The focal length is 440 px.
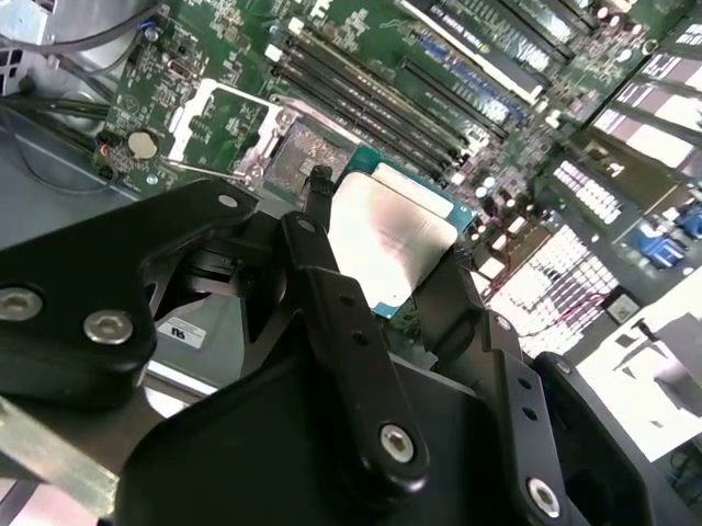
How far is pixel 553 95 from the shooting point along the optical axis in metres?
0.295

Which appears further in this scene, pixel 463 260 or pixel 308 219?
pixel 463 260

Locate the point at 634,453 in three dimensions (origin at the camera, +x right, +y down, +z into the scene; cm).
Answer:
(5.9, 4.0, 8.8)

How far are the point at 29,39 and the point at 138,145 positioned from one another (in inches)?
4.17

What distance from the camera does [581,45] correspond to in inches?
10.97

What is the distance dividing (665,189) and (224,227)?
22.4 centimetres

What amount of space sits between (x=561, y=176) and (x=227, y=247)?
27.0cm

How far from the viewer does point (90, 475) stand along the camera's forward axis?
56 millimetres

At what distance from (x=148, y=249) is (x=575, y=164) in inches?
11.47

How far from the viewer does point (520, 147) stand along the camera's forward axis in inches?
12.35

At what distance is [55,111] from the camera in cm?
31.4

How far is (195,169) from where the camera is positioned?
32.2cm

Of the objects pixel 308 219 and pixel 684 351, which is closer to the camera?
pixel 308 219

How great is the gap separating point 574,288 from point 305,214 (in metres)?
0.357

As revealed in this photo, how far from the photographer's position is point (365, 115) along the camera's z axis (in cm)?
30.1

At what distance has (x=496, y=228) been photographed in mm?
339

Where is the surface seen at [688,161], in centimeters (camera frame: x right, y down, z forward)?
(26.3, -7.7, 33.4)

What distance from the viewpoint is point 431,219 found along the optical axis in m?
0.139

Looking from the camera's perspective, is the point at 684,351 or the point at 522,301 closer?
the point at 684,351

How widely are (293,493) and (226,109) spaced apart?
0.292 meters

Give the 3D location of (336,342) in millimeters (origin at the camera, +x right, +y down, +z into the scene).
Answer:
(-2, 14, 74)

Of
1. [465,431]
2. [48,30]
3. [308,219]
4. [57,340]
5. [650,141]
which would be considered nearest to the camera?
[57,340]

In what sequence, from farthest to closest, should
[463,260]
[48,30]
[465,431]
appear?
[48,30] > [463,260] > [465,431]
